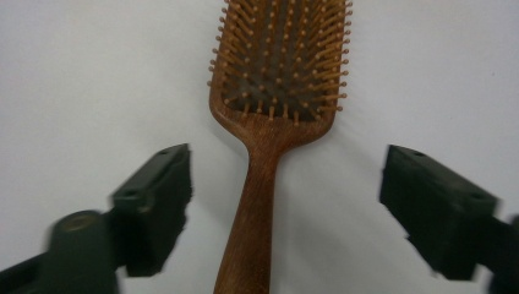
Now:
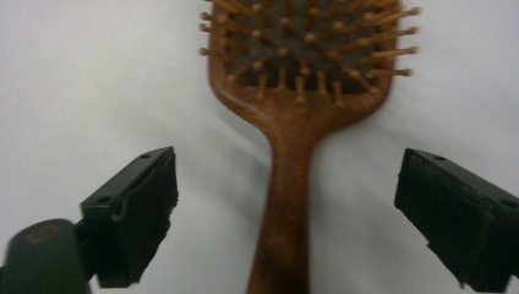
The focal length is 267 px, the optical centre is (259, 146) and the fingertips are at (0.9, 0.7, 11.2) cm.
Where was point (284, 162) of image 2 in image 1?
[258, 164]
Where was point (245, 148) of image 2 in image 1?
[228, 158]
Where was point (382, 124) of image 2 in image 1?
[328, 147]
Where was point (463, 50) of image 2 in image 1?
[380, 101]
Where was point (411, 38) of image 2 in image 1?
[346, 89]
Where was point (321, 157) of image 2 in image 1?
[284, 167]
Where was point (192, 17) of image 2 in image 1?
[200, 63]
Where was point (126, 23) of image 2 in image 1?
[152, 61]
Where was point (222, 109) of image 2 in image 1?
[215, 126]
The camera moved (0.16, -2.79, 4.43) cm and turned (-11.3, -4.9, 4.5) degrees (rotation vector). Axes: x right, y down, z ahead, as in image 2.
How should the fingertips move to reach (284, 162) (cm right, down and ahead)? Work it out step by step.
Same point in image 1: (258, 164)
Lens distortion: small
Without the rotation = (258, 164) rotated by (11.3, 4.9, -4.5) degrees = (280, 110)
Parallax in y = 110 - 162 = -52 px
Pixels from centre = 110 - 146 = -36 px
Depth = (focal length * move down - pixels from centre * move ahead) / parallax = (267 * (-2.79) - (-36) * 4.43) / (-52) = (-744.93 - (-159.48)) / (-52) = -585.45 / (-52) = 11.3 cm
Right of the camera = (x - centre x) * depth / focal length = (284 - 259) * 11.3 / 267 = 1.1 cm
Down from the camera = (y - centre y) * depth / focal length = (162 - 146) * 11.3 / 267 = 0.7 cm
Offset = (right, down, depth) - fingertips = (1.1, 0.7, 11.3) - (0.9, 0.7, 11.2) = (0.2, 0.0, 0.1) cm
Between the fingers? yes
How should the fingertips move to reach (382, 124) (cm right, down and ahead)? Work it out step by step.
Same point in image 1: (328, 147)
Lens distortion: small
Without the rotation = (328, 147) rotated by (11.3, 4.9, -4.5) degrees = (353, 86)
Parallax in y = 86 - 124 = -38 px
Pixels from centre = 86 - 146 = -60 px
Depth = (focal length * move down - pixels from centre * move ahead) / parallax = (267 * (-2.79) - (-60) * 4.43) / (-38) = (-744.93 - (-265.8)) / (-38) = -479.13 / (-38) = 12.6 cm
Right of the camera = (x - centre x) * depth / focal length = (382 - 259) * 12.6 / 267 = 5.8 cm
Down from the camera = (y - centre y) * depth / focal length = (124 - 146) * 12.6 / 267 = -1.0 cm
Offset = (right, down, depth) - fingertips = (5.8, -1.0, 12.6) - (0.9, 0.7, 11.2) = (4.9, -1.7, 1.4) cm
Between the fingers? no
